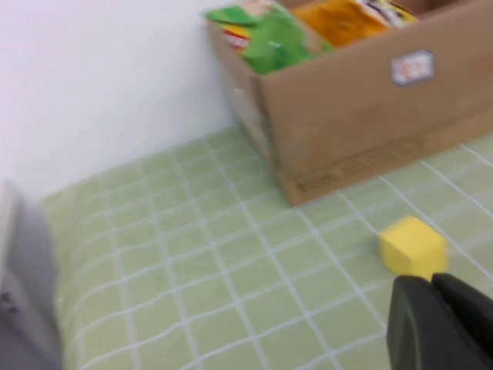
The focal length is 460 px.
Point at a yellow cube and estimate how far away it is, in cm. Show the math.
Pixel: (414, 245)
Opposite edges: (396, 274), (430, 226)
Span in pixels = sqrt((430 - 396)^2 + (274 - 226)^2) = 59 px
Physical span: about 4.9 cm
Distance from the camera = focal length * physical span / span in pixels = 460 * 4.9 / 59 = 38.2 cm
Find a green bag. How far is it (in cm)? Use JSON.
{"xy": [269, 35], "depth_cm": 45.2}
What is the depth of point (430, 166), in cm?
49.6
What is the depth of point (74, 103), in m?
0.581
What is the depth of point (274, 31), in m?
0.450
